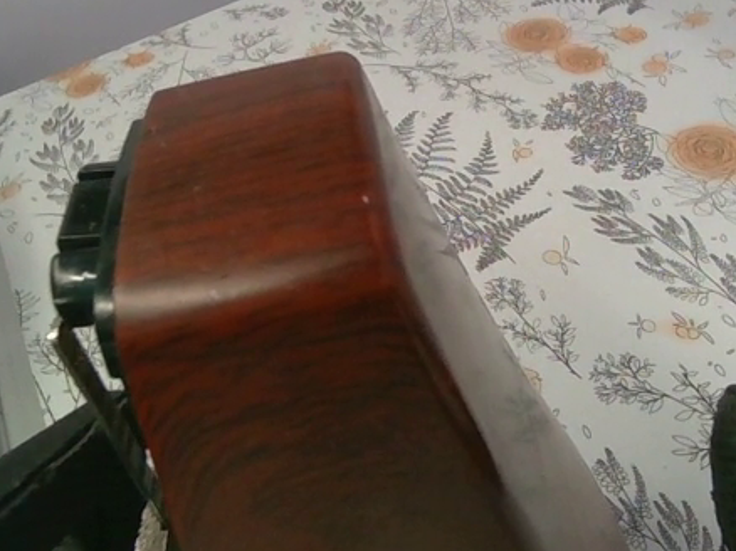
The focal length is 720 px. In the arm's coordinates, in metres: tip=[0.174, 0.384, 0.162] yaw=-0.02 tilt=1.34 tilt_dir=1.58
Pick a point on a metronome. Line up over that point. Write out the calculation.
Metronome: at (293, 276)
Going straight down, the gripper lands at: (434, 437)
Error right in the image ≈ -0.007 m
Error up in the image ≈ -0.010 m (measured parallel to the ground, though from here the point appears above the landing spot)
Image right, in the arm's axes = (cos(yaw), sin(yaw)) = (cos(-0.02), sin(-0.02)) = (1.000, -0.020)
Image up, in the arm's axes = (-sin(yaw), cos(yaw)) = (0.020, 1.000)
Move = error right × image right + error up × image up = -0.007 × (1.000, -0.020) + (-0.010) × (0.020, 1.000) = (-0.007, -0.010) m
New position = tip + move = (0.174, 0.384) + (-0.007, -0.010) = (0.167, 0.374) m
Distance to move = √((-0.007)² + (-0.010)²) = 0.012 m
Already lined up (within 0.02 m)? 0.012 < 0.02, so yes
